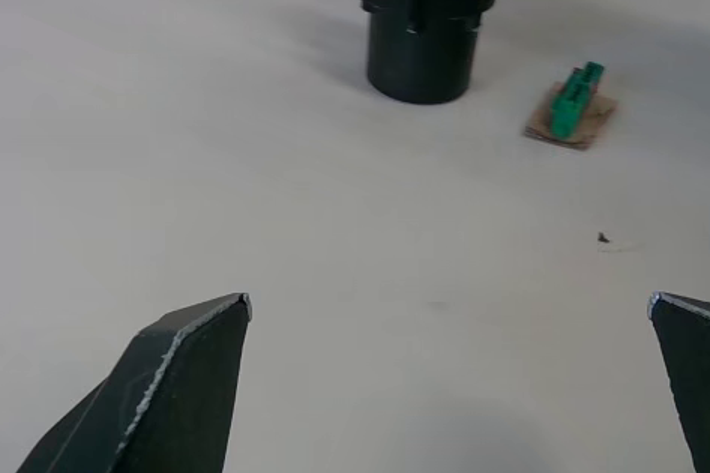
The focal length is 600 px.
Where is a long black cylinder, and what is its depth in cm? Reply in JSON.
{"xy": [424, 66], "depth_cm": 25.0}
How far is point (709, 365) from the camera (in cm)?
8.3
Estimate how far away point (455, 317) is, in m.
0.179
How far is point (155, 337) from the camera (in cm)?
7.4
